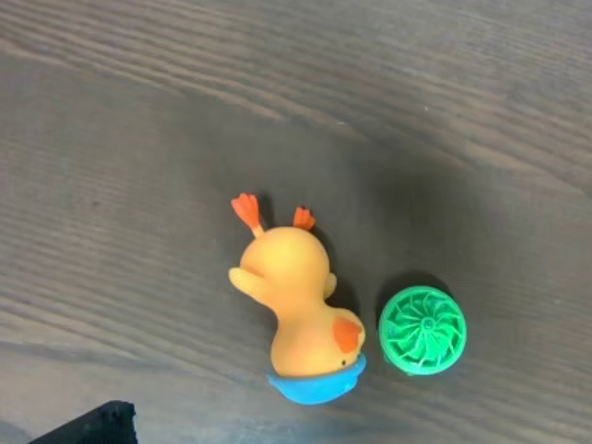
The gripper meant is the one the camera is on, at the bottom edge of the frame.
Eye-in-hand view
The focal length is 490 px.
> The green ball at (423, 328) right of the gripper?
yes
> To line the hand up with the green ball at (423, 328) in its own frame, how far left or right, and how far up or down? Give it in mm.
34 millimeters to the right; 88 millimeters down
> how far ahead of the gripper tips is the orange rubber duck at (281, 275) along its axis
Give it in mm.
about 165 millimeters
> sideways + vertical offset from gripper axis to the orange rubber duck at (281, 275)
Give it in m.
0.045 meters to the left; 0.055 meters down
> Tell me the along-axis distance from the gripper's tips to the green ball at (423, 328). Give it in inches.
about 6.4 inches
